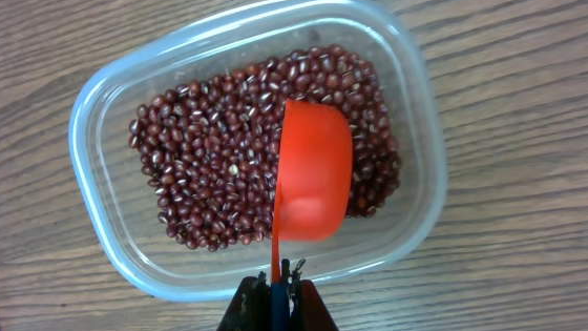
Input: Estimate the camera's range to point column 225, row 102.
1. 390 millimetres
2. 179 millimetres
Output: 2. 179 millimetres
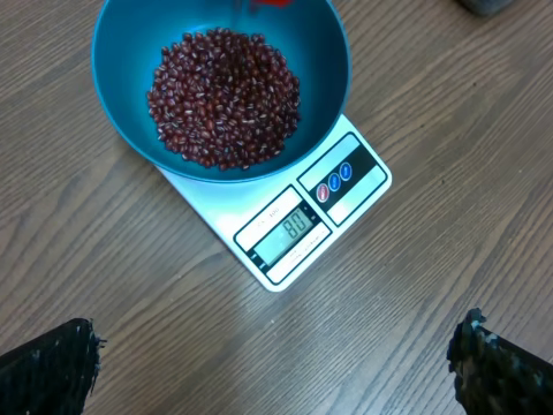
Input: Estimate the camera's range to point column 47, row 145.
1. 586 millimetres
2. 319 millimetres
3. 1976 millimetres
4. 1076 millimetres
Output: 2. 319 millimetres
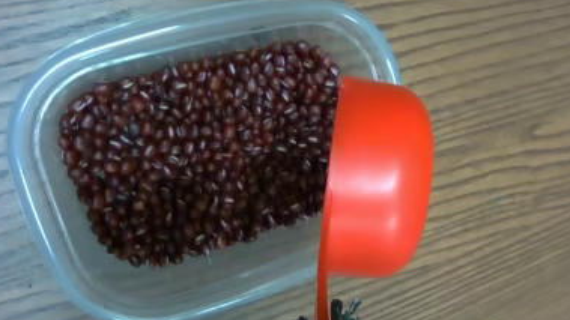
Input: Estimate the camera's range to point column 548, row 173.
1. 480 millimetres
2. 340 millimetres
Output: 2. 340 millimetres
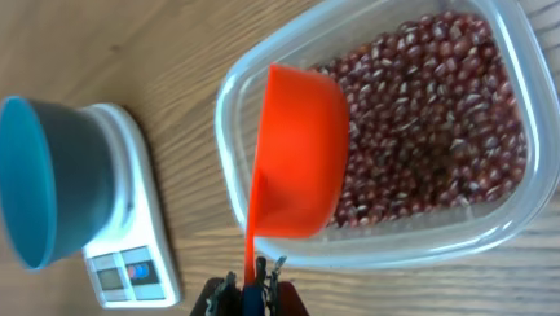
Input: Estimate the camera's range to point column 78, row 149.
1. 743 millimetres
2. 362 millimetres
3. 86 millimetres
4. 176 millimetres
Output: 2. 362 millimetres
